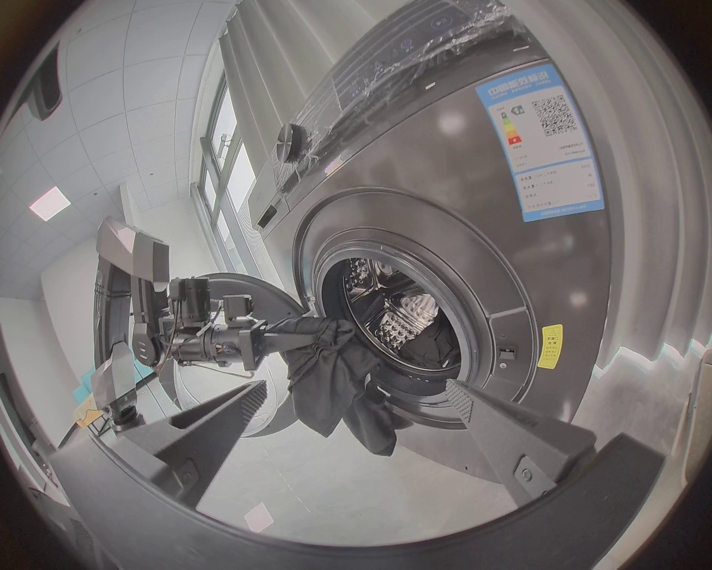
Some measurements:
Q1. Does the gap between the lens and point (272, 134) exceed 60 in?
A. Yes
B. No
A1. B. No

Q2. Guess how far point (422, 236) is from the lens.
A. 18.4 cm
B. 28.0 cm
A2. A. 18.4 cm

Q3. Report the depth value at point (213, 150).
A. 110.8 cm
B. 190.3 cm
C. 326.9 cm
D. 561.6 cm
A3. B. 190.3 cm

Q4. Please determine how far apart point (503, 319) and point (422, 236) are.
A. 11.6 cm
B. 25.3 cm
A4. A. 11.6 cm

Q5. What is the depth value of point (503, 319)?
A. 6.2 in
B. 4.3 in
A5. A. 6.2 in

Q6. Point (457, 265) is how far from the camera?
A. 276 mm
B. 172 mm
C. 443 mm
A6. B. 172 mm

